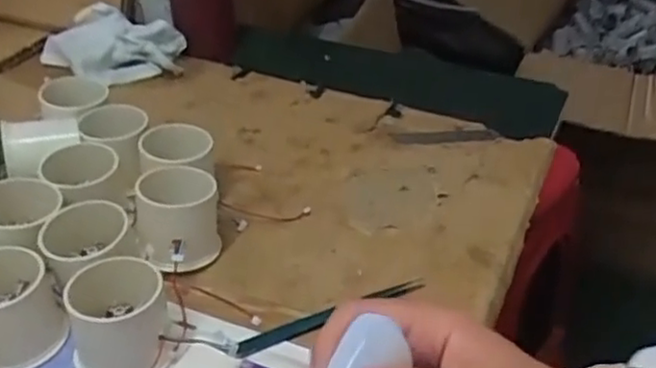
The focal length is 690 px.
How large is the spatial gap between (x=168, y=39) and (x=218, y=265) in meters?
0.315

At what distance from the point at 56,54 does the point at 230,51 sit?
177 mm

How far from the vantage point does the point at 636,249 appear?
4.483 feet

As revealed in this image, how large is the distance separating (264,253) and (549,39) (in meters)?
1.200

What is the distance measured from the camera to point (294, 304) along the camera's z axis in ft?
1.440

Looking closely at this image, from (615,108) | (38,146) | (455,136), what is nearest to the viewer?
(38,146)

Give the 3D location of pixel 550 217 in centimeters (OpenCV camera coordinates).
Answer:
(32.0, 4.8, 97.9)

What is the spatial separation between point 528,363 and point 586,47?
4.322 feet

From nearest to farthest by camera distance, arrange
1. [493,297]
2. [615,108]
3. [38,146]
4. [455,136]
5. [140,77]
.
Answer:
1. [493,297]
2. [38,146]
3. [455,136]
4. [140,77]
5. [615,108]

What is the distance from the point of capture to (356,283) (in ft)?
1.473

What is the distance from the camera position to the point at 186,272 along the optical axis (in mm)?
458

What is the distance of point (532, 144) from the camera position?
0.592 meters

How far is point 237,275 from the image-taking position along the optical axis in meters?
0.457

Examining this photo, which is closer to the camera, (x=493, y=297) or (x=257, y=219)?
(x=493, y=297)

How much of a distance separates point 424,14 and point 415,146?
2.433ft

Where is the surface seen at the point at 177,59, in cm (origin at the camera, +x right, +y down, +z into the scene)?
(-15.0, -12.5, 70.1)

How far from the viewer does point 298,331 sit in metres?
0.416

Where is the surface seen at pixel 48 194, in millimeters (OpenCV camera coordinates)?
(-178, 7, 450)

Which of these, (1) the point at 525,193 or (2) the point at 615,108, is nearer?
(1) the point at 525,193

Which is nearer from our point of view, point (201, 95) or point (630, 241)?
point (201, 95)

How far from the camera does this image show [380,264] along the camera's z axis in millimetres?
461

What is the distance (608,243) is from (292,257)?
1.054 metres

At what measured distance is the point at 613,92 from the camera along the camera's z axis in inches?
57.30
